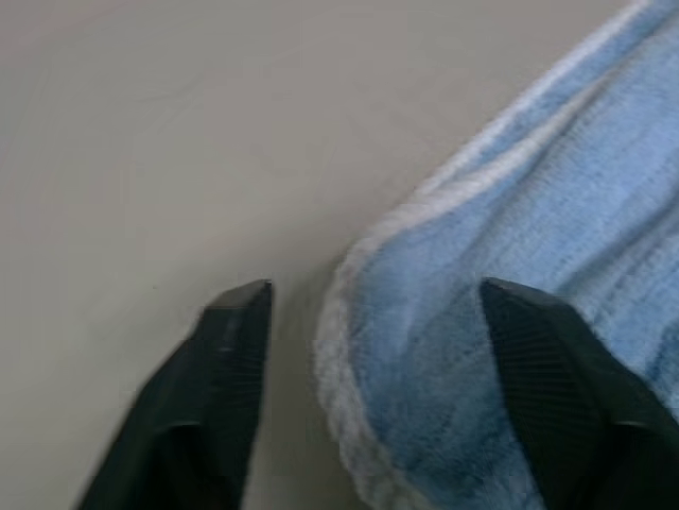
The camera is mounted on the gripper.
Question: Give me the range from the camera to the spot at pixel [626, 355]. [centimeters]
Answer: 9.5 cm.

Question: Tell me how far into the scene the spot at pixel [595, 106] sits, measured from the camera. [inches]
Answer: 4.9 in.

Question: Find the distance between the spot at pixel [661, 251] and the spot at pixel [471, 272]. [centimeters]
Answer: 4.7 cm.

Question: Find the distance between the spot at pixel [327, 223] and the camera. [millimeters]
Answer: 134 mm.

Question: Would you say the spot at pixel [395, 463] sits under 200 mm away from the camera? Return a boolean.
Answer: True

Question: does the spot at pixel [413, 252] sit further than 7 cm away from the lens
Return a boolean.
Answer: True

